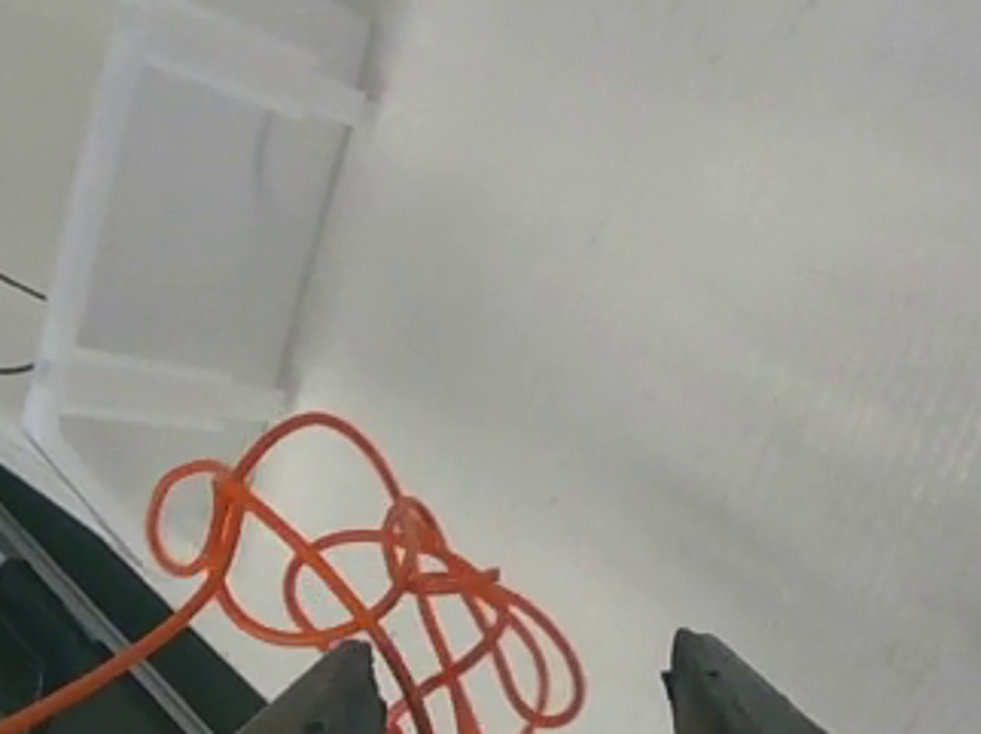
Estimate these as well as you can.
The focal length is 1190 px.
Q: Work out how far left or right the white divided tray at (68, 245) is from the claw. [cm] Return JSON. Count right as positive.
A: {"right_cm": -11.4}
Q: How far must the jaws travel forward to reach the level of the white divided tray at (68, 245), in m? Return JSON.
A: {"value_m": 0.156}
